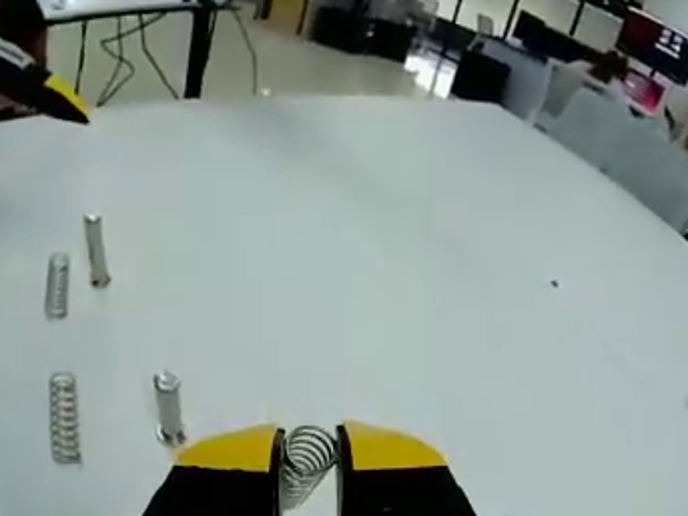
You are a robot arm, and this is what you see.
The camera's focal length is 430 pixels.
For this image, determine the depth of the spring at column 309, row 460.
12.0 cm
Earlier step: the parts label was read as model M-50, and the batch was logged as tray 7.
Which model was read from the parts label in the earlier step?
The parts label was read as model M-50.
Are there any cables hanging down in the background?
Yes, under the table at the top left.
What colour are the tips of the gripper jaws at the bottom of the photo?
The gripper jaws are yellow with black parts.
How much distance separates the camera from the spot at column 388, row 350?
29.8 cm
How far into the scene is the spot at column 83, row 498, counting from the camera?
15.8 cm
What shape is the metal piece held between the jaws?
A round coil
